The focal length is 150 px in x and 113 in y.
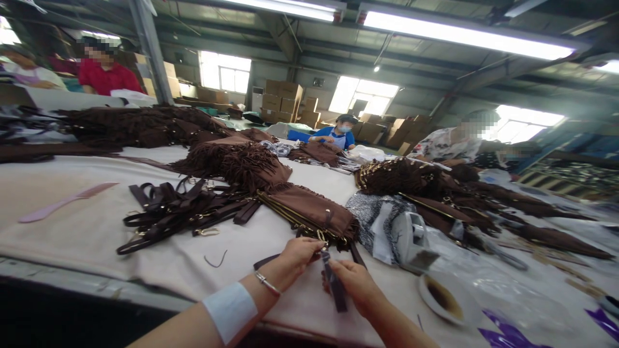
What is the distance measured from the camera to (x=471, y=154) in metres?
1.554

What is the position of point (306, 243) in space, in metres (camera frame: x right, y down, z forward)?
(-0.002, 0.216, 0.352)

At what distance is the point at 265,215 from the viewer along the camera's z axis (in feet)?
1.725

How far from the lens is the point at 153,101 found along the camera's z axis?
143.2 cm

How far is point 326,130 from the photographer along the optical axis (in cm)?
178.0

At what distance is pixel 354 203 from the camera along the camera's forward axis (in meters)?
0.680

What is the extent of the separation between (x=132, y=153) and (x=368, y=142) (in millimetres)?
7732

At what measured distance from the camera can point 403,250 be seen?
0.438m

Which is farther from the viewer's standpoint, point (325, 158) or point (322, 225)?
point (325, 158)

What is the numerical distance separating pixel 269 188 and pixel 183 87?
9.813m

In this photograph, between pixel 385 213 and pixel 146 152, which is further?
pixel 146 152

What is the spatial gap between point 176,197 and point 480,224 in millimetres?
1269

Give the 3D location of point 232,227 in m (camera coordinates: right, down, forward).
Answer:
(-0.224, 0.215, 0.454)

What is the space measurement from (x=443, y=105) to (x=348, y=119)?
303.67 inches

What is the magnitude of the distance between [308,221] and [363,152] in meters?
1.211

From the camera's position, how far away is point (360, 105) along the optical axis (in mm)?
5927

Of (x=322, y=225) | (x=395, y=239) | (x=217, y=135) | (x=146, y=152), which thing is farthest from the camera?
(x=217, y=135)

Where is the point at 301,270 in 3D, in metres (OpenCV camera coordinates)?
(-0.011, 0.263, 0.310)

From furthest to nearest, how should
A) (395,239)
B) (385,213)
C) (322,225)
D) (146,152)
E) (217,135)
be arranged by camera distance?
(217,135) > (146,152) > (385,213) > (395,239) > (322,225)

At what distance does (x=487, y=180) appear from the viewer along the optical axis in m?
1.557

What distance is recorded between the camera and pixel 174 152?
0.865 meters

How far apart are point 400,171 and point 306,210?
1.918 feet

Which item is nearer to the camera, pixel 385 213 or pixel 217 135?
pixel 385 213
